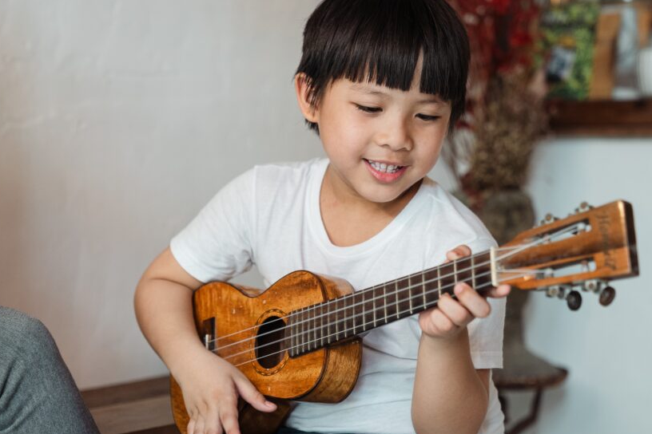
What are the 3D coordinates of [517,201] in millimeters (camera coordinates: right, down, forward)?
(474, -38, 2034)

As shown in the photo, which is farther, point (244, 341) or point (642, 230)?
point (642, 230)

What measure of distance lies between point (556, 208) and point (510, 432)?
1.99 ft

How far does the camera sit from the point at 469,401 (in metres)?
1.08

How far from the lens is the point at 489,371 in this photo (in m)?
1.16

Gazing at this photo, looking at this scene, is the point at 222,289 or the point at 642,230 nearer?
the point at 222,289

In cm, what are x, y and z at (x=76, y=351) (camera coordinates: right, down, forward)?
(-55, 30, 178)

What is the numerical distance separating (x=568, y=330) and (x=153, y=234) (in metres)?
1.10

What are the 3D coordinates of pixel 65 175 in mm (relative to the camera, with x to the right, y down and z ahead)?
(-554, -89, 1721)

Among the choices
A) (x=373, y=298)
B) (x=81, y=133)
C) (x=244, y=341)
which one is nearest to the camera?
(x=373, y=298)

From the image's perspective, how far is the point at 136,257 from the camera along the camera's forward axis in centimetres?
184

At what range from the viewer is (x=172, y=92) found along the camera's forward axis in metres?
1.84

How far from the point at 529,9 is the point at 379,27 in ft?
3.54

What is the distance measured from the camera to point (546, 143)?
7.23 ft

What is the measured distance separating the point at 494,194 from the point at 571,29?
0.47 meters

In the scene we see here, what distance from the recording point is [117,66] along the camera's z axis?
176 cm

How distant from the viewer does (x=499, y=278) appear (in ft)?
2.86

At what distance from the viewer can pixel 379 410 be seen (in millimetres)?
1202

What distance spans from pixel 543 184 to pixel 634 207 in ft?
1.16

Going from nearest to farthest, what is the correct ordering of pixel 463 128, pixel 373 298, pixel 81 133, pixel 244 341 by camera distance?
pixel 373 298
pixel 244 341
pixel 81 133
pixel 463 128

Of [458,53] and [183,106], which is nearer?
[458,53]

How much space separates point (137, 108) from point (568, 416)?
53.2 inches

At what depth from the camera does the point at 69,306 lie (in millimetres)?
1758
